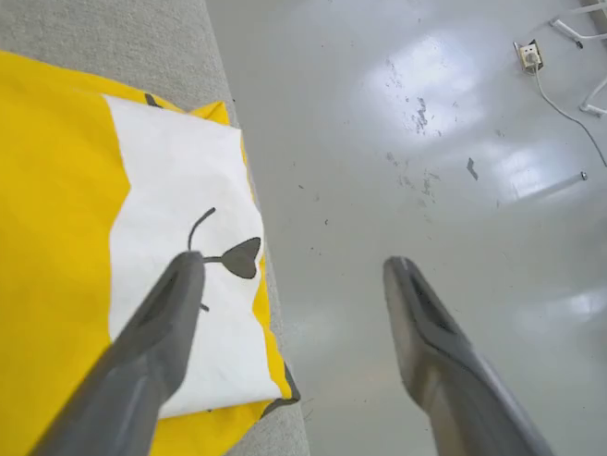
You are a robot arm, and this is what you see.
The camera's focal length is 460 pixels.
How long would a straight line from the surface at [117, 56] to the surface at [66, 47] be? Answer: about 2.6 cm
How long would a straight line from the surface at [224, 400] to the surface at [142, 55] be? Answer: about 17.0 cm
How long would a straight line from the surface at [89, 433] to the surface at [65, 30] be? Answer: about 18.5 cm
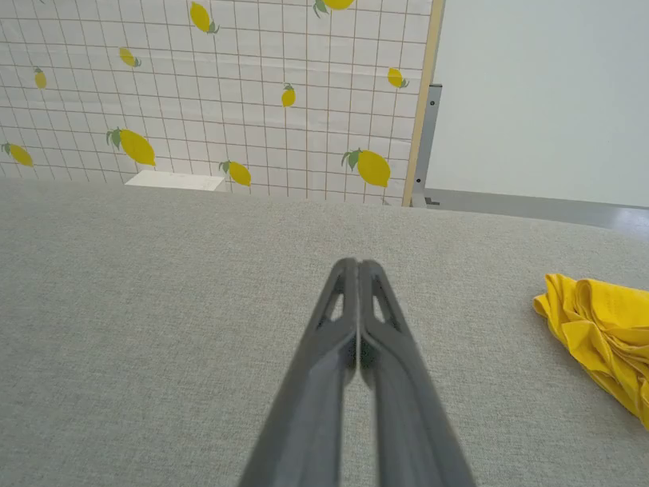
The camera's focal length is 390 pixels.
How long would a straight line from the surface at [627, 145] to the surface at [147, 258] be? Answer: about 118.9 cm
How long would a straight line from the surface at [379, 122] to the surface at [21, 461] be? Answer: about 82.0 cm
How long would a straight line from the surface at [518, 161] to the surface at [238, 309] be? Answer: about 100.7 cm
